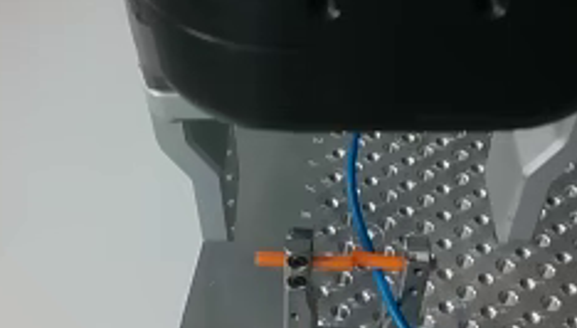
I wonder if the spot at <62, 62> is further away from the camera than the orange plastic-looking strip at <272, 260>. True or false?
true
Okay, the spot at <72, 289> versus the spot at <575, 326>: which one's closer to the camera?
spot at <575, 326>
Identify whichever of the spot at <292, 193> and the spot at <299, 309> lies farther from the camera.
spot at <292, 193>
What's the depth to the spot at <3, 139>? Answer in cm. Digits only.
141.4
